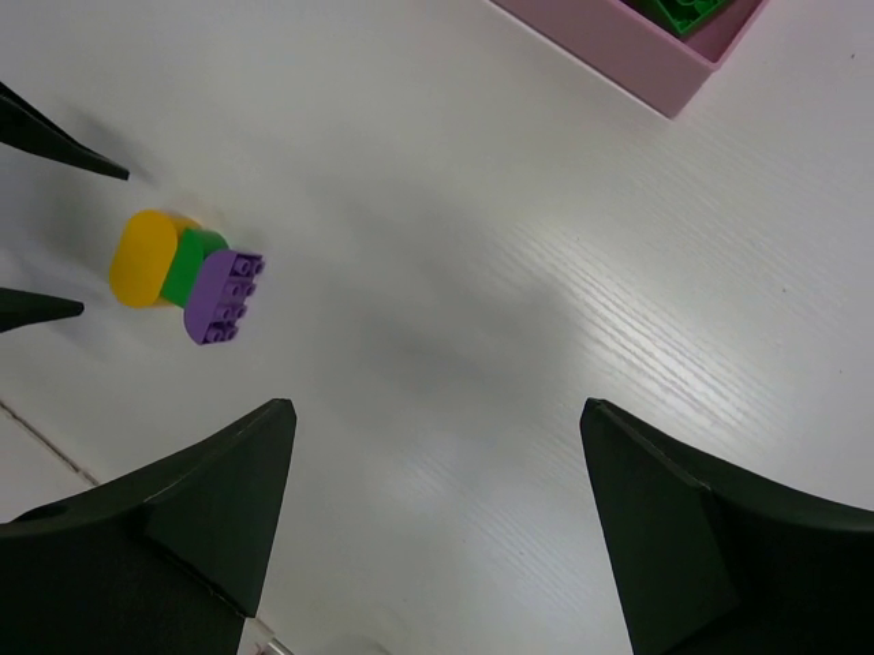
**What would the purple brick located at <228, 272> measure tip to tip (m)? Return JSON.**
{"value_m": 0.062}

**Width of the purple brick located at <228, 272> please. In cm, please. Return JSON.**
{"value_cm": 3.5}

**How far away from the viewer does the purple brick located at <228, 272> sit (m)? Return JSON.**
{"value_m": 0.325}

